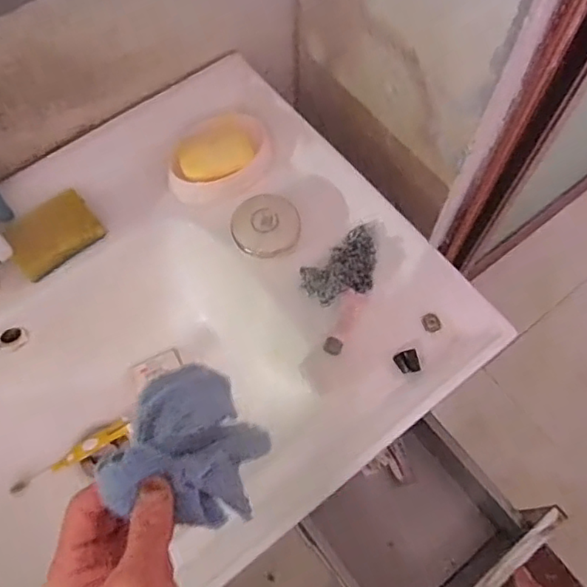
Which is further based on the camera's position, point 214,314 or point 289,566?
point 289,566

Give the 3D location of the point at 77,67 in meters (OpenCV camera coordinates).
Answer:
(-0.216, -0.226, 0.585)

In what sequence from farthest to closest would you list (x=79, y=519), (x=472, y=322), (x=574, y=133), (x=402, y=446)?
1. (x=574, y=133)
2. (x=402, y=446)
3. (x=472, y=322)
4. (x=79, y=519)

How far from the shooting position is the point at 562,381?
1.296 metres

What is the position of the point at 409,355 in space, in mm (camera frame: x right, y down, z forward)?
(113, 61, 572)

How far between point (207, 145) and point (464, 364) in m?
0.355

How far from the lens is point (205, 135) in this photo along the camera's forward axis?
636mm

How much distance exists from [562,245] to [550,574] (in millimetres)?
745

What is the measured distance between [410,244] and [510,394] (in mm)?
779

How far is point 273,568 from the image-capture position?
3.904 feet

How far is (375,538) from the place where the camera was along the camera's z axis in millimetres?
716

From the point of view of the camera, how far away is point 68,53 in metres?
0.568

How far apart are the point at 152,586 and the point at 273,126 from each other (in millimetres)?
517

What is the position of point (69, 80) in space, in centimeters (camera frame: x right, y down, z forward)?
(-22.5, -21.5, 58.9)

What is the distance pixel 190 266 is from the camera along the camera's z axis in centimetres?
66.6

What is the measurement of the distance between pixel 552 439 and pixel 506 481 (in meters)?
0.142

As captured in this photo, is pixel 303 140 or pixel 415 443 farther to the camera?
pixel 415 443

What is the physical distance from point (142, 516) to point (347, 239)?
14.61 inches

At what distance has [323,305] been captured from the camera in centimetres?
58.4

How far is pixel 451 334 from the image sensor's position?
1.930ft

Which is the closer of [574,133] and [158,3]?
[158,3]

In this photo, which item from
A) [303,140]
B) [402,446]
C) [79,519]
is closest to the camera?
[79,519]

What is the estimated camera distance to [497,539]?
0.736 metres
